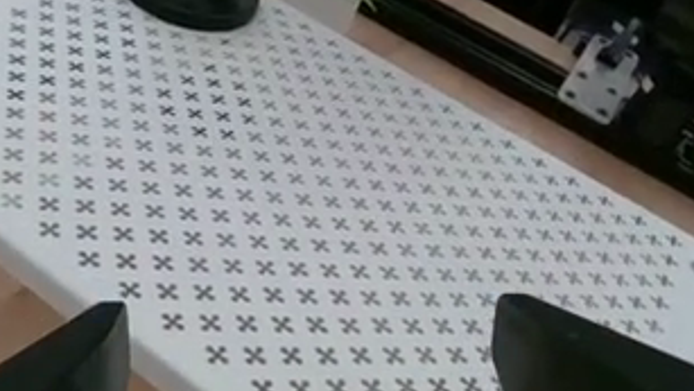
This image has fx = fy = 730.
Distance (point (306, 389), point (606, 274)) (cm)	14.8
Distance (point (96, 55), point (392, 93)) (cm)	13.7
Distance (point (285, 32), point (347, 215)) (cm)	12.6
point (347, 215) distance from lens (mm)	271
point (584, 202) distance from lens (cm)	33.6
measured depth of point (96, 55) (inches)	11.3
